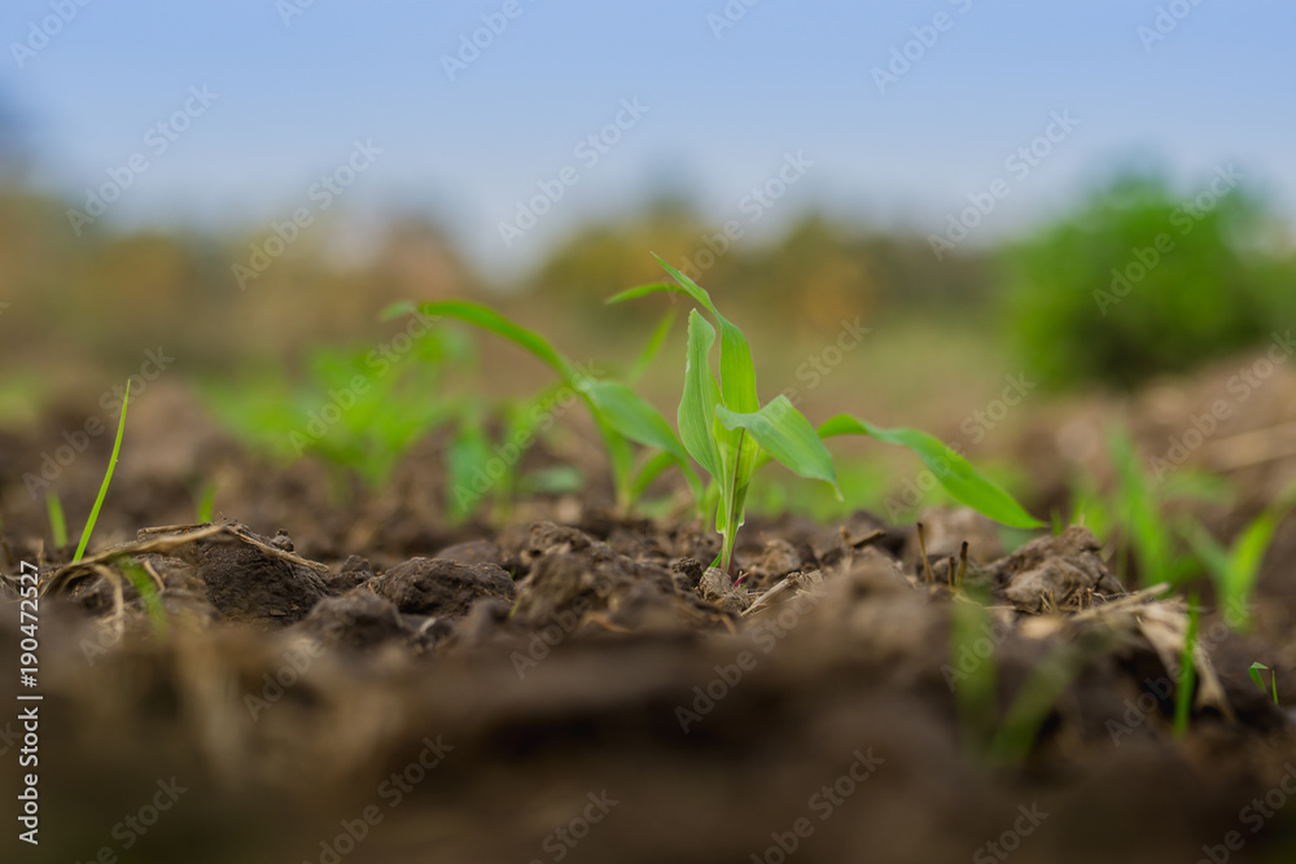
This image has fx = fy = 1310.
### How distant is the green corn leaf near [944, 469] from the dry plant stem near [162, 545] (cm)?
22.4 cm

### The dry plant stem near [162, 545] or the green corn leaf near [944, 469], which one's closer?
the dry plant stem

